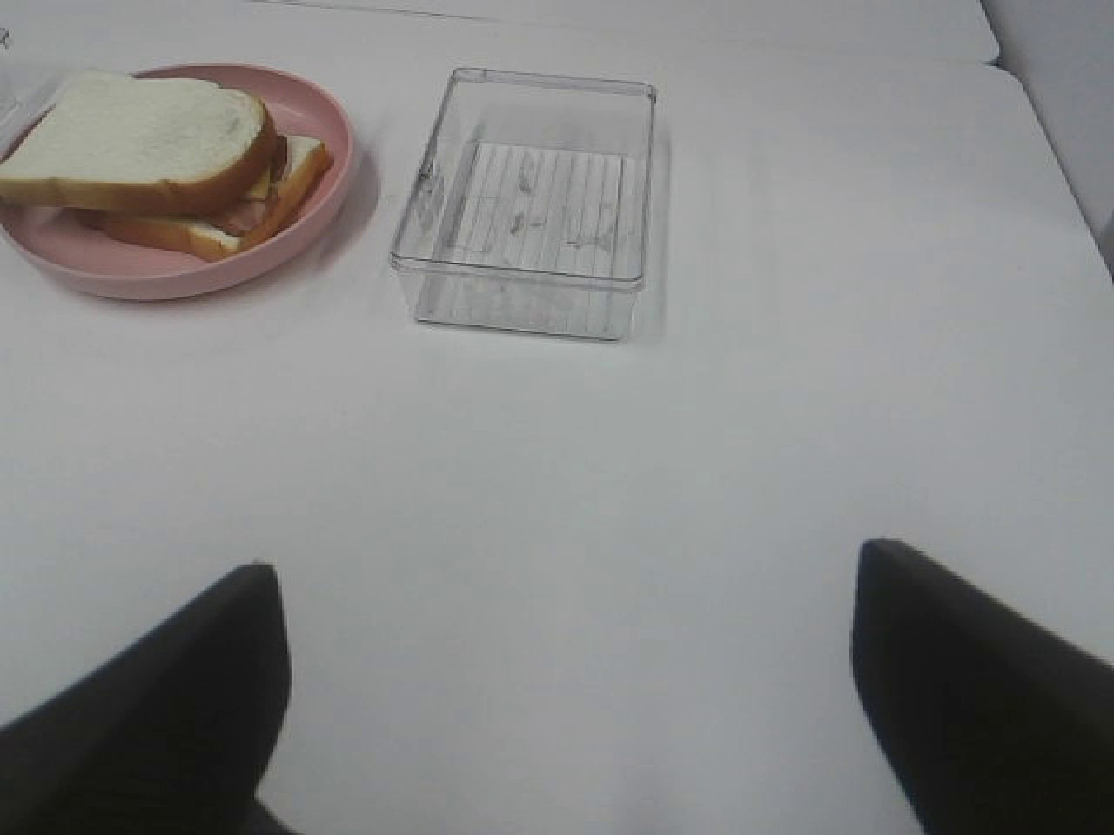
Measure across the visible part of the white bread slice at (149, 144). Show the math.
Physical size ≈ 13.4 cm
Opposite edges: (29, 135), (270, 154)
Size in pixels = √((270 − 29)² + (154 − 135)²) = 242 px
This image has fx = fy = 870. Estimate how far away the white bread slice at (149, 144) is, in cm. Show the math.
Distance = focal length × physical size ÷ size in pixels = 870 × 13.4 ÷ 242 = 48.2 cm
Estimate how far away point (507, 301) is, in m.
0.466
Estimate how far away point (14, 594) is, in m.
0.376
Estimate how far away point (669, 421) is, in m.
0.447
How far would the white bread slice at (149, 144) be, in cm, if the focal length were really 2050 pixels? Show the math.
Distance = focal length × physical size ÷ size in pixels = 2050 × 13.4 ÷ 242 = 113.5 cm
